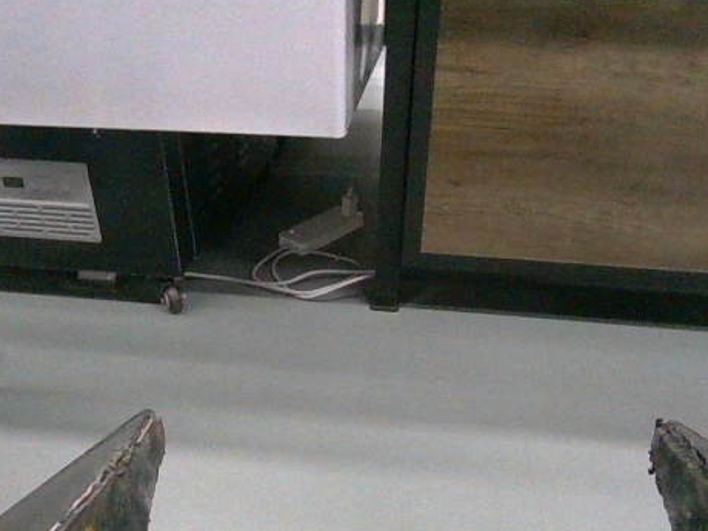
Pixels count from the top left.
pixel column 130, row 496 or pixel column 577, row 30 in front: Pixel column 130, row 496
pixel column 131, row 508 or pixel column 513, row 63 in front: Pixel column 131, row 508
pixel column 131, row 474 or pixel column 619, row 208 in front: Pixel column 131, row 474
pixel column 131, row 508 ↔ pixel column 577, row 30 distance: 901mm
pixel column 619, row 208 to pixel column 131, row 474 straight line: 963mm
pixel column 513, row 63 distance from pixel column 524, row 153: 127mm
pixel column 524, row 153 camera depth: 912mm
